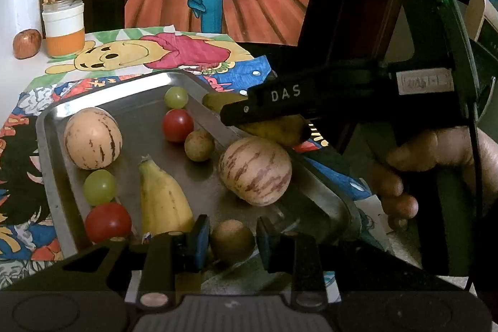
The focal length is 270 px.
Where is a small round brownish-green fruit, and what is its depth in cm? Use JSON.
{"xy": [198, 145], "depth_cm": 22.2}
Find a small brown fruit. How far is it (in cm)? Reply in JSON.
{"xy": [27, 40], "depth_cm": 36.7}
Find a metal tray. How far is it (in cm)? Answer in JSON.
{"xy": [312, 206], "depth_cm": 20.9}
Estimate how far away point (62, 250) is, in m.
0.14
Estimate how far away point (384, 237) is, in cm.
19.1
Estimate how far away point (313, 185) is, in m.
0.22
